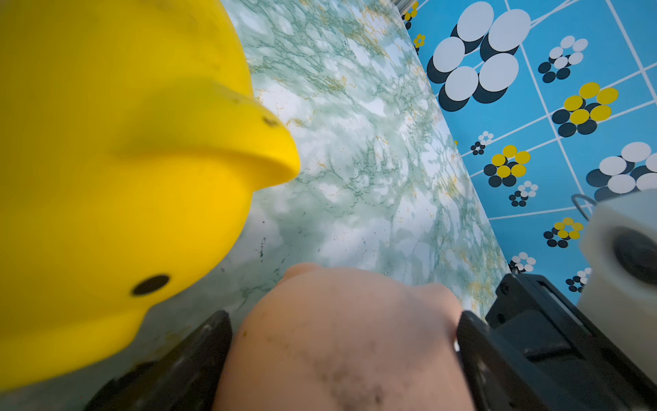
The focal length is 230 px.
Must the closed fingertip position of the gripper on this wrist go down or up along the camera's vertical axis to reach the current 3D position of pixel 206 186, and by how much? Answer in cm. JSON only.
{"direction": "up", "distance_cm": 5.2}

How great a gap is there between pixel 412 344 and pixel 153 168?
0.284 ft

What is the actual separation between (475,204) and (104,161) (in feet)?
2.014

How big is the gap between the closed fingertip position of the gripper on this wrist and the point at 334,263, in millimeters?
91

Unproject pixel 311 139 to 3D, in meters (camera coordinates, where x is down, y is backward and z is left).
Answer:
(-0.047, -0.214, 0.025)

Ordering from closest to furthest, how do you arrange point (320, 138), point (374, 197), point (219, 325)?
point (219, 325)
point (320, 138)
point (374, 197)

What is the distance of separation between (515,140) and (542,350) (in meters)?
0.560

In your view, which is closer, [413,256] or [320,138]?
[320,138]

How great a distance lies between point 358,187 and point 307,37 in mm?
170

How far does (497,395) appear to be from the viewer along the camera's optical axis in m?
0.077

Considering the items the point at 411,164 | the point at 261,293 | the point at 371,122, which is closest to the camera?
the point at 261,293

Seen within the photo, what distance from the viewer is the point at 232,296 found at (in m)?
0.127

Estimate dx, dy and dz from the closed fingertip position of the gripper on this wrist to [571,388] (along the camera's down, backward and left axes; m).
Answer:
(0.035, -0.012, -0.108)

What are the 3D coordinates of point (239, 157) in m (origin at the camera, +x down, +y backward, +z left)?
(-0.009, -0.063, 0.027)

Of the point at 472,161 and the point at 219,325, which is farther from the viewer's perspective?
the point at 472,161

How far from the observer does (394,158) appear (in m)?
0.321

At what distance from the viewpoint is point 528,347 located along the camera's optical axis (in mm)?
120

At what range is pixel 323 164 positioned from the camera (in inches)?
8.41

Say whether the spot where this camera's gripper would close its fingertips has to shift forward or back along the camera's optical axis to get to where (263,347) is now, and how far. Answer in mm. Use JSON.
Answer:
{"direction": "back", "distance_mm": 22}

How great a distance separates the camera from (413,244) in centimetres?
28.3

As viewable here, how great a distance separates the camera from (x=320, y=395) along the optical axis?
0.207ft

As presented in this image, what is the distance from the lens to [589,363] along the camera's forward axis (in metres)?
0.110

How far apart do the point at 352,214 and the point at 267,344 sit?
0.504 feet

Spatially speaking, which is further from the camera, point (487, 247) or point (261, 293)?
point (487, 247)

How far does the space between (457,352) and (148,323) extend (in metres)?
0.129

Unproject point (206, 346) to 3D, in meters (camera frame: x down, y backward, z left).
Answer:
(0.051, -0.083, 0.048)

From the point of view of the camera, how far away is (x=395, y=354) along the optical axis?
7.1 cm
